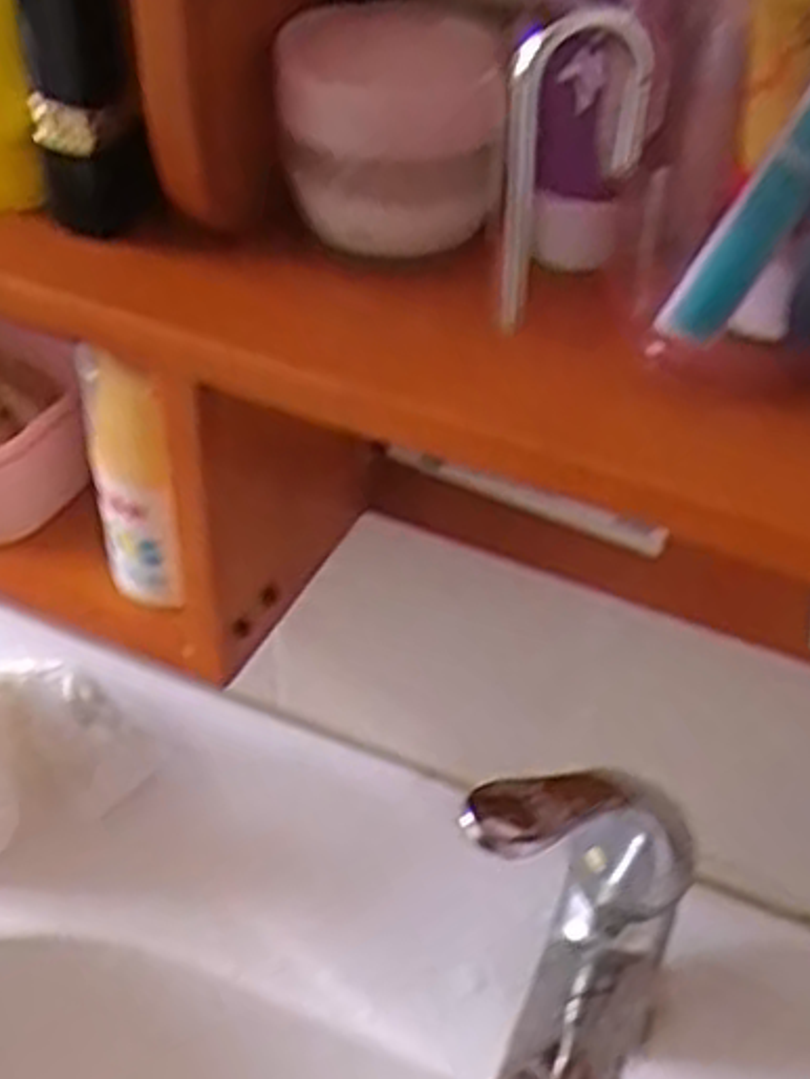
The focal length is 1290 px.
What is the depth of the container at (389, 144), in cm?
35.4
